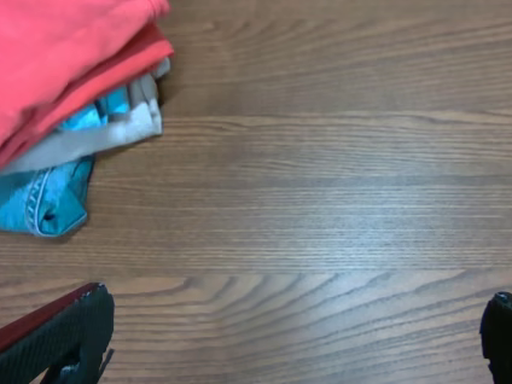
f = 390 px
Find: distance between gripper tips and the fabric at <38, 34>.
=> Around 29.0cm to the fabric at <38, 34>.
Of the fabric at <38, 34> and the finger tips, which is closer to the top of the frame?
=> The fabric at <38, 34> is closer to the top edge than the finger tips.
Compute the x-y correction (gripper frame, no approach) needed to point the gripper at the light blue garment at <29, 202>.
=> Shift 23.2cm left and 10.1cm down.
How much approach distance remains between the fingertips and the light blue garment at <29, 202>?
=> It's 21.4cm.
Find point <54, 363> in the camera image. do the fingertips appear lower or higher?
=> The fingertips are higher in the camera image.
